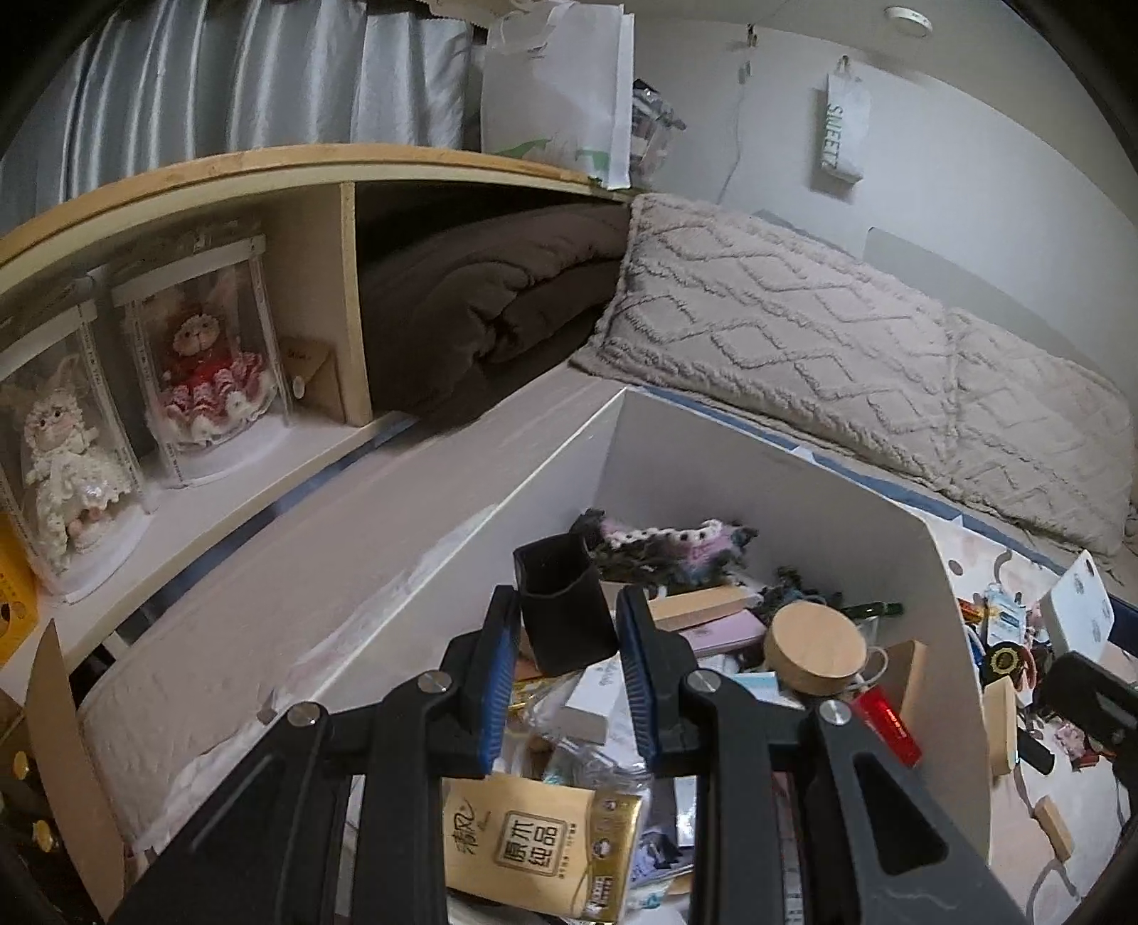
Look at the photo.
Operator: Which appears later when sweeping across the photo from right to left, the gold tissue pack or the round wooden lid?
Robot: the gold tissue pack
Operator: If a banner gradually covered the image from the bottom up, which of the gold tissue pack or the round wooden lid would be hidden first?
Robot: the gold tissue pack
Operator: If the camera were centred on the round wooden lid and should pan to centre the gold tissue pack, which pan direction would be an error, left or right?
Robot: right
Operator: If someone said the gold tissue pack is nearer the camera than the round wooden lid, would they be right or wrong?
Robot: right
